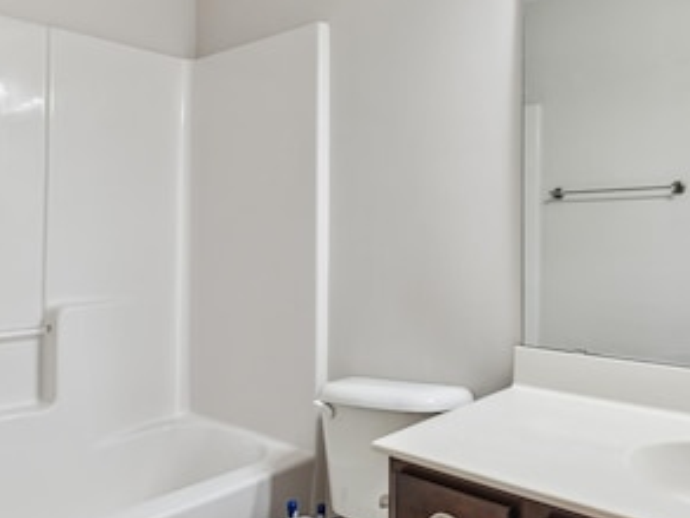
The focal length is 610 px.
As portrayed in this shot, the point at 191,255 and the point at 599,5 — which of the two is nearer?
the point at 599,5

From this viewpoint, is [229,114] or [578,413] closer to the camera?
[578,413]

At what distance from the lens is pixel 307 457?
2.06 m

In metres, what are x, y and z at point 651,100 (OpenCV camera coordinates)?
(0.74, -0.38, 1.35)

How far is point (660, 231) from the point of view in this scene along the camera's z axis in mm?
1336

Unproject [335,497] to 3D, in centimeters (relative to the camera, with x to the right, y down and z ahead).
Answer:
(-1, 71, 184)

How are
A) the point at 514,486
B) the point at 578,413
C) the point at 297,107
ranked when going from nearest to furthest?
the point at 514,486 → the point at 578,413 → the point at 297,107

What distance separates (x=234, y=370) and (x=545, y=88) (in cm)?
156

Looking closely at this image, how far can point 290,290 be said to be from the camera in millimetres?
2177

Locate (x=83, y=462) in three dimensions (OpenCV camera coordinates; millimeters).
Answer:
(-899, 724, 2355)

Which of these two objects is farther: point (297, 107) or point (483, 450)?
point (297, 107)

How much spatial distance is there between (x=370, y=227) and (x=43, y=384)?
130cm

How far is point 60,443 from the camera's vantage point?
231cm

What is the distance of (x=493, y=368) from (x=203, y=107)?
161 centimetres

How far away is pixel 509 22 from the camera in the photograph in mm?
1589

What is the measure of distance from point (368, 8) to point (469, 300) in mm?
1002

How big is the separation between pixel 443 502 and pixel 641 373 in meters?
0.59

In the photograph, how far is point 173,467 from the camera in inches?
98.6

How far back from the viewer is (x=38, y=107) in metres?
2.29

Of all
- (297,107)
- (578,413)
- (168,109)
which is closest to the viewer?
(578,413)

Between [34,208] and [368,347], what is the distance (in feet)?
4.11

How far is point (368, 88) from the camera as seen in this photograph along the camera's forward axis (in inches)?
77.0

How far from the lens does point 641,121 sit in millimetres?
1365
